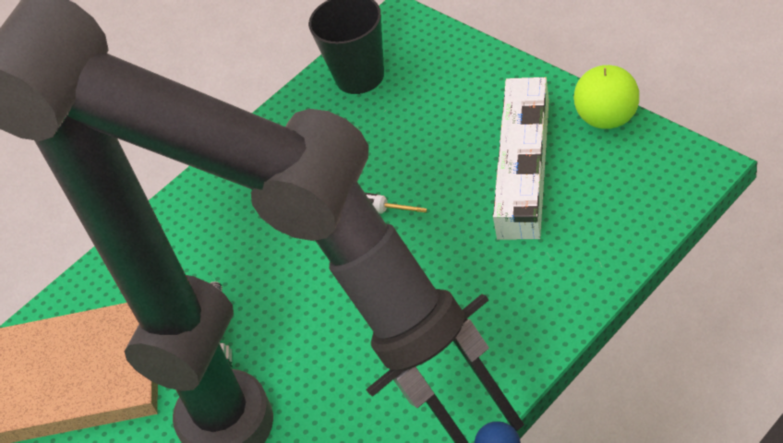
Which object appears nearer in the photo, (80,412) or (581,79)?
(80,412)

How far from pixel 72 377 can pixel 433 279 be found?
0.379 m

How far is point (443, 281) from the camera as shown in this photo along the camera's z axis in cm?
133.3

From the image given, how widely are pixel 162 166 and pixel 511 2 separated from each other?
0.806m

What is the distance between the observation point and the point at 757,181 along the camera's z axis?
2.317 meters

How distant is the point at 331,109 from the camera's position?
5.007 feet

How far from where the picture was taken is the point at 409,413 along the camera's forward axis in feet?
4.064

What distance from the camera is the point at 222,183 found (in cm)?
147.9

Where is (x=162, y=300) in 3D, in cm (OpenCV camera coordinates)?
(-18.8, 6.5, 107.1)

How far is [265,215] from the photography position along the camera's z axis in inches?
40.02

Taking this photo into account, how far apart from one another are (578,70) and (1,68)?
72.45 inches

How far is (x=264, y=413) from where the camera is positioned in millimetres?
1229

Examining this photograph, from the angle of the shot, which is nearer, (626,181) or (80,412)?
(80,412)

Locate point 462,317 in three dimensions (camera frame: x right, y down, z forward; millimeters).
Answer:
(57, 78, 1055)

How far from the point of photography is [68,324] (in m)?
1.354

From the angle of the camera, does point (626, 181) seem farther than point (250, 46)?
No

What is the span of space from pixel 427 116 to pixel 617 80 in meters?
0.227

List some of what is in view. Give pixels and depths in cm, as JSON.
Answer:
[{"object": "box", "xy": [522, 160], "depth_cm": 137.1}]
